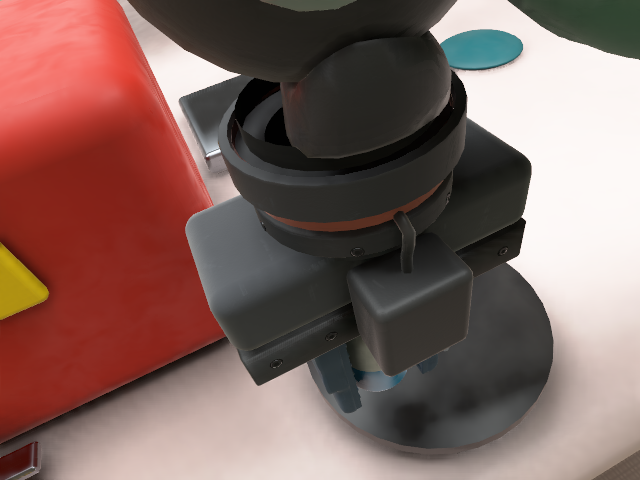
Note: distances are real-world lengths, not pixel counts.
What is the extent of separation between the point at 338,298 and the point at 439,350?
0.04 m

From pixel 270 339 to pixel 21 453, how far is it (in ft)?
0.90

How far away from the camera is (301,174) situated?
11.3 centimetres

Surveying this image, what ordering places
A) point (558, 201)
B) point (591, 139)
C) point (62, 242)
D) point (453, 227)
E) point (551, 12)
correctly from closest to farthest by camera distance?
1. point (551, 12)
2. point (453, 227)
3. point (62, 242)
4. point (558, 201)
5. point (591, 139)

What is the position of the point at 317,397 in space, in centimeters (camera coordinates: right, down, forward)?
(-0.2, 11.4, 32.0)

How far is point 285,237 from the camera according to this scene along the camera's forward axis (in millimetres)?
127

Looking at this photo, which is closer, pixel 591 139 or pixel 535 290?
pixel 535 290

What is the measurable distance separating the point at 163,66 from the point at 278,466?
0.73m

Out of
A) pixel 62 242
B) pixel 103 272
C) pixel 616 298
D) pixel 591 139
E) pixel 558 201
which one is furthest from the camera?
pixel 591 139

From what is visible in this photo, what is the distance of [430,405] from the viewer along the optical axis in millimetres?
270

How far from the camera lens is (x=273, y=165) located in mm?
118

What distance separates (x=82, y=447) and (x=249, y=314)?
0.28 m

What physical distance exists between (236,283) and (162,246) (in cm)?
16.1

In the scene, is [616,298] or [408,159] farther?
[616,298]

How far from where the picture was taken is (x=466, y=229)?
0.476 feet

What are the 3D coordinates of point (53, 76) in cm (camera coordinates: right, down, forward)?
(-12.9, -7.9, 21.5)

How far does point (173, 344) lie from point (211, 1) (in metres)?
0.30

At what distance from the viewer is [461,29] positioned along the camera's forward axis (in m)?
0.68

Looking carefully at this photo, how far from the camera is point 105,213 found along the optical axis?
24.1cm

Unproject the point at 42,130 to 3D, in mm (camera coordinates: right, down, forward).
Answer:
(-130, -51, 207)

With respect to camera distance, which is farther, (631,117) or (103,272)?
(631,117)

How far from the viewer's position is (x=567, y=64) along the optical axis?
56.2 centimetres

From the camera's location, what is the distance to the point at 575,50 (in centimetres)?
58.1
